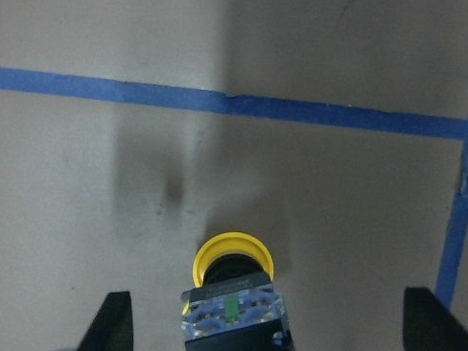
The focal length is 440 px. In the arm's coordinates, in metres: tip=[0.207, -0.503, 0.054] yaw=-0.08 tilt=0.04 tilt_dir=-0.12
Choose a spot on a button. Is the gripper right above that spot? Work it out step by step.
Button: at (232, 292)
Going straight down, the gripper lands at: (264, 298)
Gap right in the image ~ -0.011 m
Gap up in the image ~ -0.001 m
Image right, in the arm's axes = (cos(yaw), sin(yaw)) = (cos(-0.08), sin(-0.08)) = (0.997, -0.080)
Image up, in the arm's axes = (-sin(yaw), cos(yaw)) = (0.080, 0.997)
Move = gap right * image right + gap up * image up = -0.011 * (0.997, -0.080) + (-0.001) * (0.080, 0.997) = (-0.011, 0.000) m
New position = tip + move = (0.207, -0.503) + (-0.011, 0.000) = (0.196, -0.503) m
Distance to move = sqrt((-0.011)**2 + 0.000**2) = 0.011 m
Lined up (within 0.02 m)? 0.011 < 0.02, so yes
